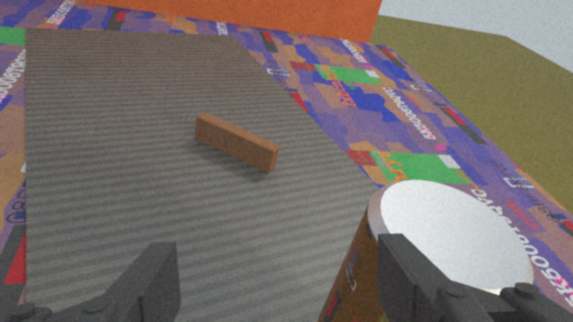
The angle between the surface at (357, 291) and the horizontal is 90 deg.
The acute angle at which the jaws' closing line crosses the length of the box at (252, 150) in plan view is 28 deg.
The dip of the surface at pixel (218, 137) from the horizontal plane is 90 deg.
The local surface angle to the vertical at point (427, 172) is 90 deg.
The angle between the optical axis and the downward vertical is 56 deg.
